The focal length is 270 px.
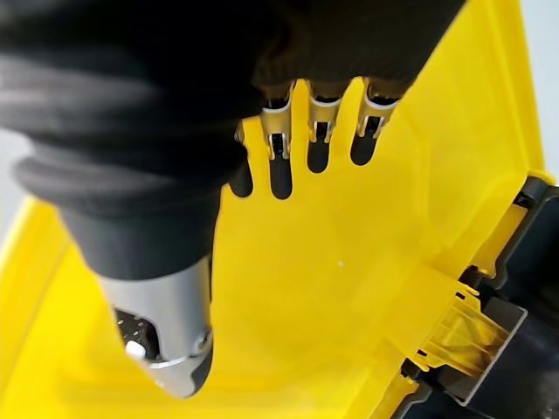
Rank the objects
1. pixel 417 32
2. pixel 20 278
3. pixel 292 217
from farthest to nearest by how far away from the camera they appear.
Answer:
pixel 292 217 → pixel 20 278 → pixel 417 32

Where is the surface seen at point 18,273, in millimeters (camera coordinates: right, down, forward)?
(-123, 25, 136)

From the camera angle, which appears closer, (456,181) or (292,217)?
(292,217)

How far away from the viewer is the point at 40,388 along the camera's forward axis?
158mm

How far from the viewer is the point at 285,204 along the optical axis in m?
0.19

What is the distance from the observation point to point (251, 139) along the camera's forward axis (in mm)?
162

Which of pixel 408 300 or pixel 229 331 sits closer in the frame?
pixel 229 331

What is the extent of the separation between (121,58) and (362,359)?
29.0 cm

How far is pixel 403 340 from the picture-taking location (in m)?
0.26

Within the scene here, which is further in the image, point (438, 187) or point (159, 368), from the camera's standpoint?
point (438, 187)

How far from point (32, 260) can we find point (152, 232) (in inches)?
4.73

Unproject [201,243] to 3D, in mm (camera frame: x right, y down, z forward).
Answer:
(-17, 5, 71)

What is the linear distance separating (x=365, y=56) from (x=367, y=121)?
0.09m

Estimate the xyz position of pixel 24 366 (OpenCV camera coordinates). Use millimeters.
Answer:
(-135, 79, 151)

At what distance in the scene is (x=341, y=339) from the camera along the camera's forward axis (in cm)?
25.7

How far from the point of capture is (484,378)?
0.24m

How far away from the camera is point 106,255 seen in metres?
0.06

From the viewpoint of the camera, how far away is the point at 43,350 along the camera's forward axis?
0.15 metres

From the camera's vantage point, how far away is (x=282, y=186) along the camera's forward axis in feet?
0.56

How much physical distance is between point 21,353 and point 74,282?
4.9 centimetres

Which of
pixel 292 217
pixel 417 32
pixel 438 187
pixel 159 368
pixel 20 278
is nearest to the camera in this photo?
pixel 417 32

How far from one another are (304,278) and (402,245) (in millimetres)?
102

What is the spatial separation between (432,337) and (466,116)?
200mm
